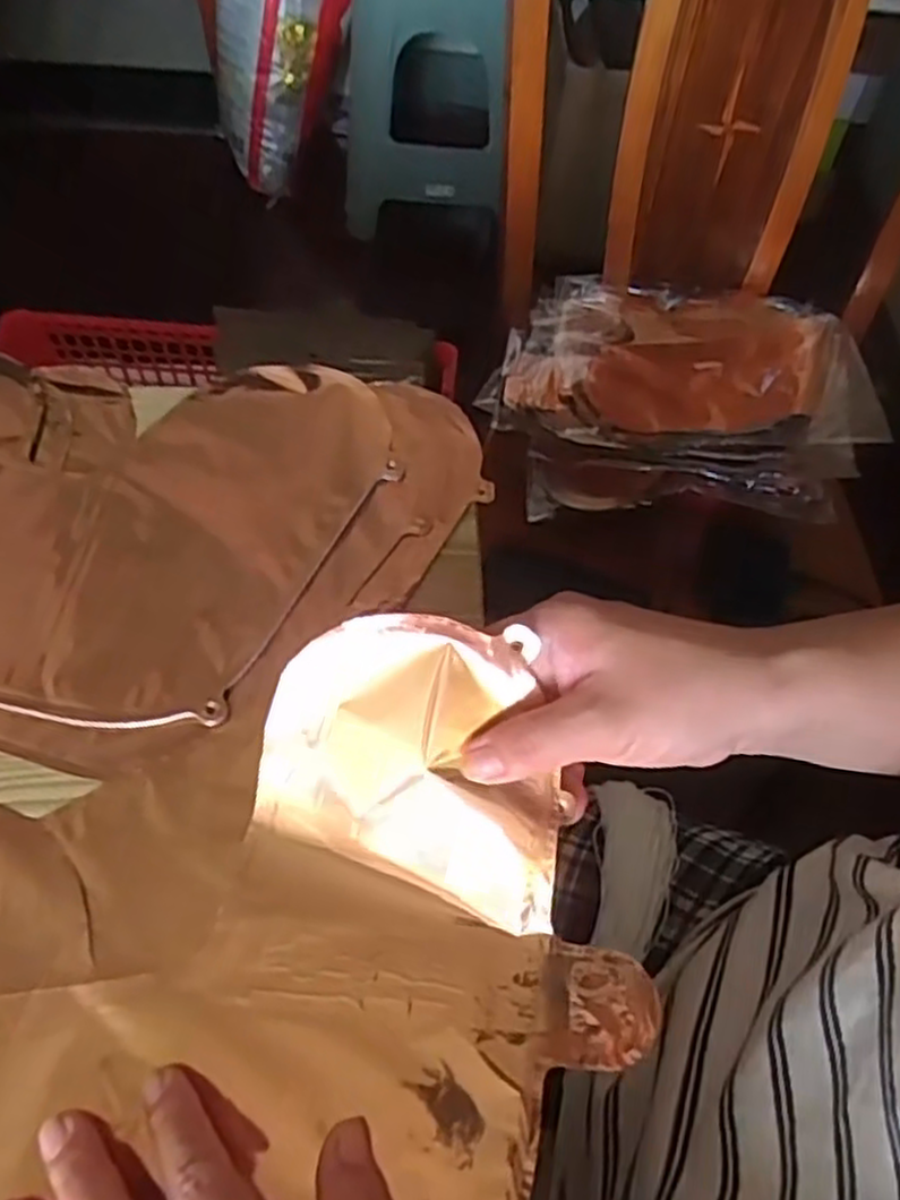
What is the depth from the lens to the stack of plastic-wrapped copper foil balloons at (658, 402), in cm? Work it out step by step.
Opposite edges: (474, 404), (881, 404)
True size across the view ~ 39.8 cm
Apparent size = 881 - 474 = 407 px
Focal length ~ 850 px
Distance from the camera = focal length * true size / apparent size = 850 * 39.8 / 407 = 83.1 cm
